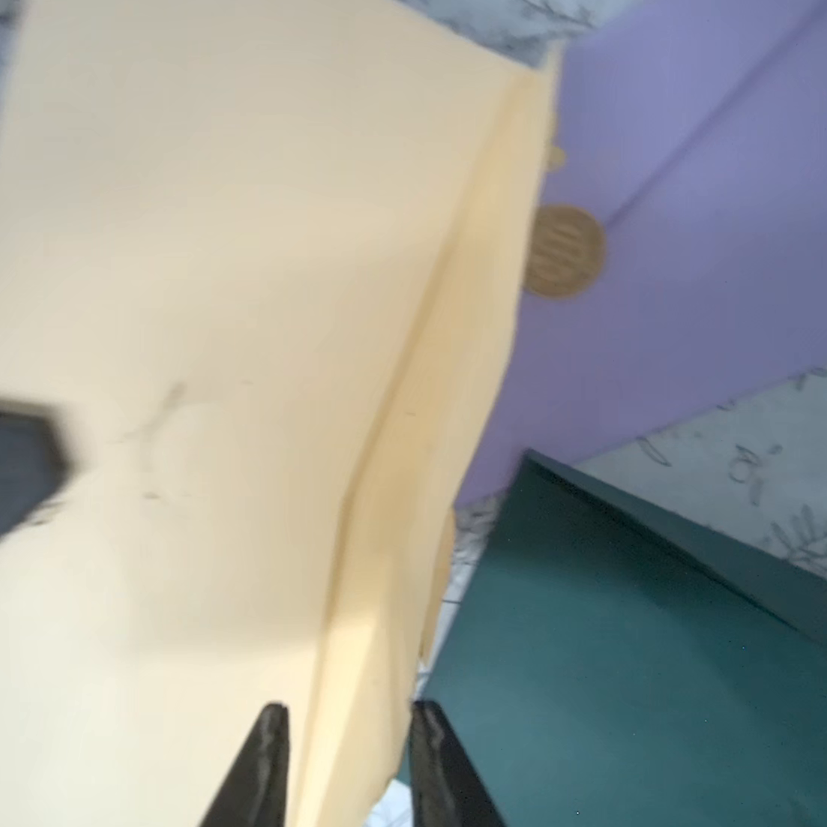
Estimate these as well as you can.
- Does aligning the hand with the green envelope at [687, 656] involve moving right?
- yes
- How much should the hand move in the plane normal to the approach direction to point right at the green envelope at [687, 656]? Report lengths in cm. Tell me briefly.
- You'd move 9.5 centimetres right and 2.6 centimetres down.
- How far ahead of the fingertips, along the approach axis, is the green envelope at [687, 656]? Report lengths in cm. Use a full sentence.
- Depth-wise, along the approach, the green envelope at [687, 656] lies in front of the fingers by 4.0 centimetres.
